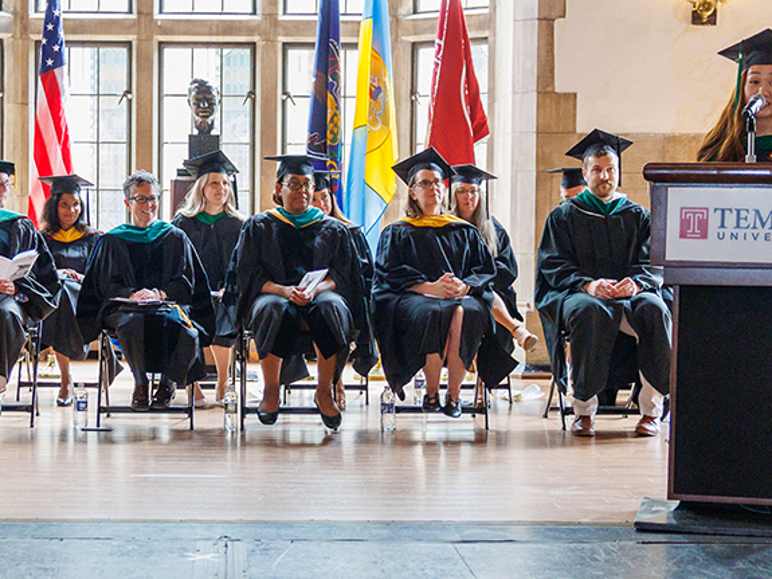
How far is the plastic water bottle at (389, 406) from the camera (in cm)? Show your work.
Edge pixels: (388, 387), (388, 432)
True size ~ 21.9 cm
Apparent size = 432 - 387 = 45 px
Focal length ~ 1170 px
Depth = focal length * true size / apparent size = 1170 * 21.9 / 45 = 569.4 cm
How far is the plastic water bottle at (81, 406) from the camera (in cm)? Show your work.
Edge pixels: (81, 382), (79, 431)
True size ~ 25.3 cm
Apparent size = sqrt((81 - 79)**2 + (431 - 382)**2) = 49 px
Depth = focal length * true size / apparent size = 1170 * 25.3 / 49 = 604.1 cm
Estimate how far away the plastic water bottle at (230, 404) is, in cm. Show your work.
Edge pixels: (229, 385), (231, 431)
True size ~ 23.1 cm
Apparent size = sqrt((231 - 229)**2 + (431 - 385)**2) = 46 px
Depth = focal length * true size / apparent size = 1170 * 23.1 / 46 = 587.5 cm
